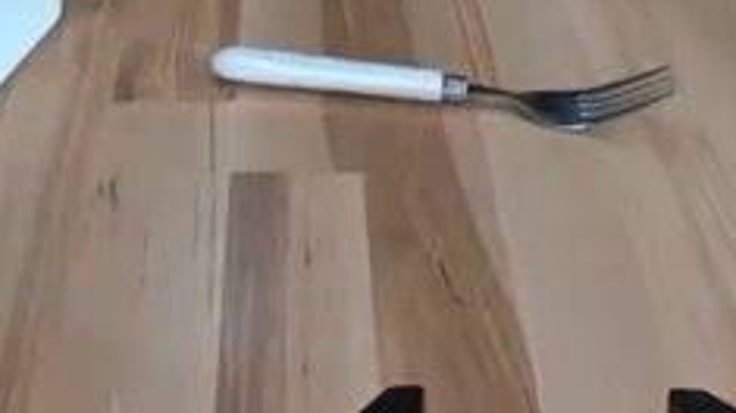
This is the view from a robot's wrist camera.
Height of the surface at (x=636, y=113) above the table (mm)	0
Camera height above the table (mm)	223
